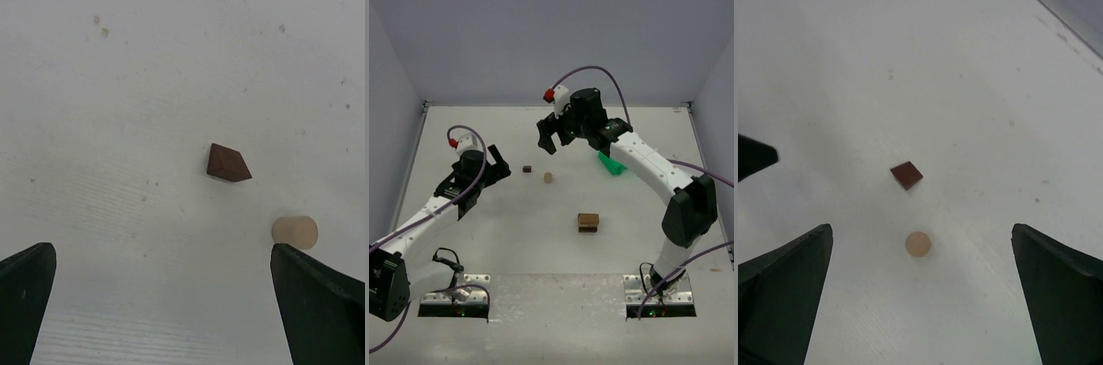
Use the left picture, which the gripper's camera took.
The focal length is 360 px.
Tell me the width of the block at (227,162) in the real world. -> approx. 37 millimeters
At what distance from the camera does the cylinder at (295,231) appear? -> approx. 308 millimeters
I want to know how far the block at (227,162) is from the cylinder at (295,231). -> approx. 83 millimeters
How far is the block at (227,162) from me, looking through this camera? -> approx. 302 millimeters
